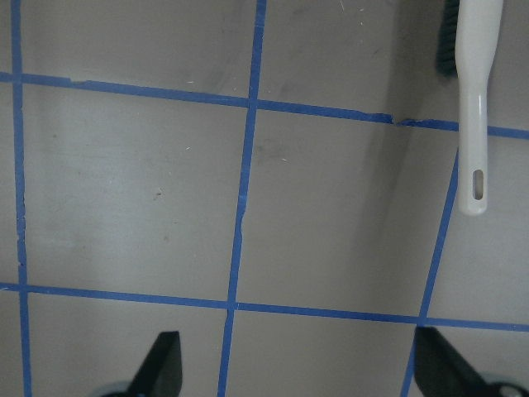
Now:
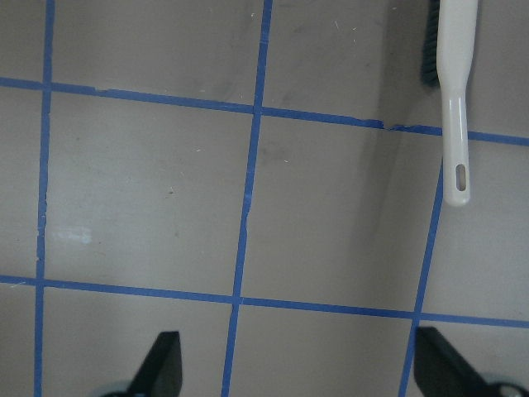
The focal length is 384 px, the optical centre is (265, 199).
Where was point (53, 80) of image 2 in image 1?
[23, 71]
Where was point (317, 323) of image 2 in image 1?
[317, 329]
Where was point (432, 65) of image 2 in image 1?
[450, 54]
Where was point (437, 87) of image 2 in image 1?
[454, 78]
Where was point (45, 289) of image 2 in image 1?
[29, 294]
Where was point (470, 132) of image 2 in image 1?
[488, 129]
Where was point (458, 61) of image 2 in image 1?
[480, 50]
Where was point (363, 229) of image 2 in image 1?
[367, 232]
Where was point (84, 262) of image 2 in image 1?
[69, 267]
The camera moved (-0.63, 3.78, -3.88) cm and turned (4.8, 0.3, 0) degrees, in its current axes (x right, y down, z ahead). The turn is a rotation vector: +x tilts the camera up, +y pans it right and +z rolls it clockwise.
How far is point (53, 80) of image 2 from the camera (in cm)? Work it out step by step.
In image 1: (23, 71)
Lens distortion: small
With the camera's turn undone = (23, 71) rotated by (-4.8, -0.3, 0) degrees = (26, 105)
Parallax in x = 26 - 53 = -27 px
Pixels from centre = 26 - 265 = -239 px
Depth = (focal length × move right - pixels from centre × move ahead) / parallax = (384 × (-0.63) - (-239) × (-3.88)) / (-27) = (-241.92 - 927.32) / (-27) = -1169.24 / (-27) = 43.3 cm
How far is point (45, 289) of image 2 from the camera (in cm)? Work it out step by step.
In image 1: (29, 294)
Lens distortion: small
With the camera's turn undone = (29, 294) rotated by (-4.8, -0.3, 0) degrees = (20, 329)
Parallax in y = 329 - 289 = 40 px
Pixels from centre = 329 - 199 = 130 px
Depth = (focal length × move down - pixels from centre × move ahead) / parallax = (384 × 3.78 - 130 × (-3.88)) / 40 = (1451.52 - (-504.4)) / 40 = 1955.92 / 40 = 48.9 cm
